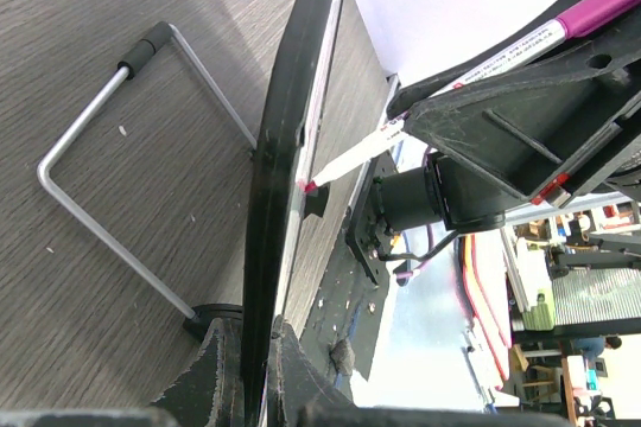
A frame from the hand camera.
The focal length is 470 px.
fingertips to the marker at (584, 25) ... 19.4 centimetres.
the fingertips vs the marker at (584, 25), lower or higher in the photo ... Lower.
